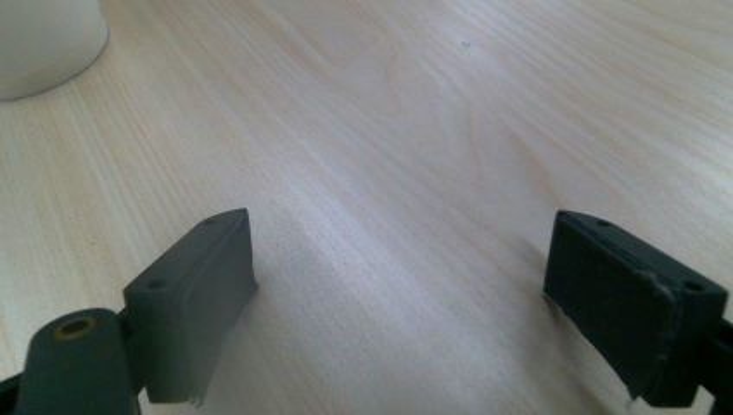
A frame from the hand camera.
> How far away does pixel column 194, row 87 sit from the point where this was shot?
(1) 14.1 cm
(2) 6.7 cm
(1) 14.1 cm
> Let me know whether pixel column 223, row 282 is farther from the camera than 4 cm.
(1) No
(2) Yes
(2) Yes
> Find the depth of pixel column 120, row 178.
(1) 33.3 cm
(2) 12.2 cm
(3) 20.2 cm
(2) 12.2 cm
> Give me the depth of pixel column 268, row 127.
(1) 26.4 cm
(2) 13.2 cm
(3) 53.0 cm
(2) 13.2 cm
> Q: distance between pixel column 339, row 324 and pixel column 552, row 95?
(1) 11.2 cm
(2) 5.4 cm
(1) 11.2 cm
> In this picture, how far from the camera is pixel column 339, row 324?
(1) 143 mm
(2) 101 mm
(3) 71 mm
(2) 101 mm
